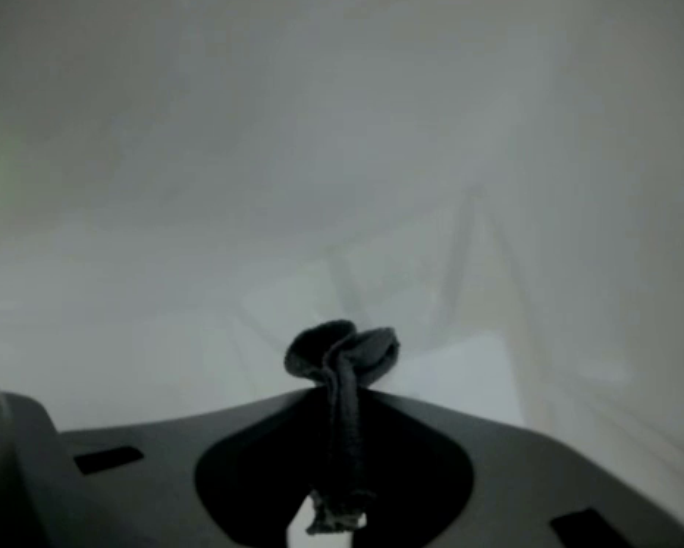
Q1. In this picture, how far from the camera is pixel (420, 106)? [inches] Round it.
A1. 5 inches

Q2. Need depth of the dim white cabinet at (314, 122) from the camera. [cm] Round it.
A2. 14 centimetres

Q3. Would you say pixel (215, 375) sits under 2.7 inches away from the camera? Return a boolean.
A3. false

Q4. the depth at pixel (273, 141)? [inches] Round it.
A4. 6 inches

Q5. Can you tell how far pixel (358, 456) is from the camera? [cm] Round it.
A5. 7 centimetres

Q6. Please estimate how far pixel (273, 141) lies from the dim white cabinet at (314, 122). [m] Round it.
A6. 0.03 metres

